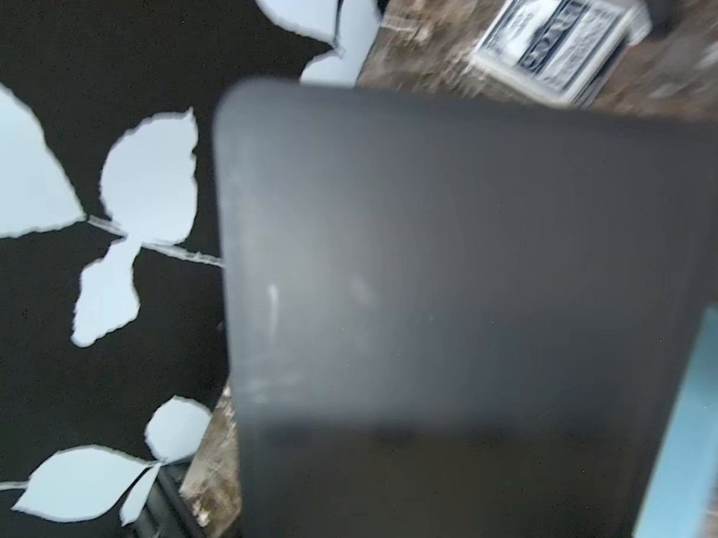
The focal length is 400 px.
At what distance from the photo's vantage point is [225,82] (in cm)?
35.4

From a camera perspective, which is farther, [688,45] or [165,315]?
[165,315]

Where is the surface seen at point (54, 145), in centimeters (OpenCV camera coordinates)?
(-19.9, -7.5, 30.4)

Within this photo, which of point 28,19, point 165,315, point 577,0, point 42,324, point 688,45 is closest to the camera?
point 688,45

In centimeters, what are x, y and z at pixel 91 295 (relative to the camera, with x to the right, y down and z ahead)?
(-20.6, 2.1, 34.7)

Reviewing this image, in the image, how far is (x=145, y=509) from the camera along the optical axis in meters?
0.44

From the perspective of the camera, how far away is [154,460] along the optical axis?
0.43m

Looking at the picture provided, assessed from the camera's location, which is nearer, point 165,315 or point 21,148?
point 21,148

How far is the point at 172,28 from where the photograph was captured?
32.2 centimetres

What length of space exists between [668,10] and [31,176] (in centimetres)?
41.2

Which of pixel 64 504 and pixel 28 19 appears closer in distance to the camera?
pixel 28 19

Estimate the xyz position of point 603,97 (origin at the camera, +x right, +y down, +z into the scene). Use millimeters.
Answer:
(151, -99, 232)

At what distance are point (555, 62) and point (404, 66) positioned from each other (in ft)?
0.46

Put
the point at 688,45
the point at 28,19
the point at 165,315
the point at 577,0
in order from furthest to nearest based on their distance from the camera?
the point at 165,315, the point at 28,19, the point at 577,0, the point at 688,45

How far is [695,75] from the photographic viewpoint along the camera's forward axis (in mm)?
202

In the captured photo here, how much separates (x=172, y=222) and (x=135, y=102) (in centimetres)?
8.7

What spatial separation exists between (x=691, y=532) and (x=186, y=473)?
437mm

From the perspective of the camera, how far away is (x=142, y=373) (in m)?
0.39

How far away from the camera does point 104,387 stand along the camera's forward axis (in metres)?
0.38

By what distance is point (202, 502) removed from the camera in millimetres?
389

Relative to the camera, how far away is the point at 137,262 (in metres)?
0.36

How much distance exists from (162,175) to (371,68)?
197mm

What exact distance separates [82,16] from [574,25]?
12.19 inches
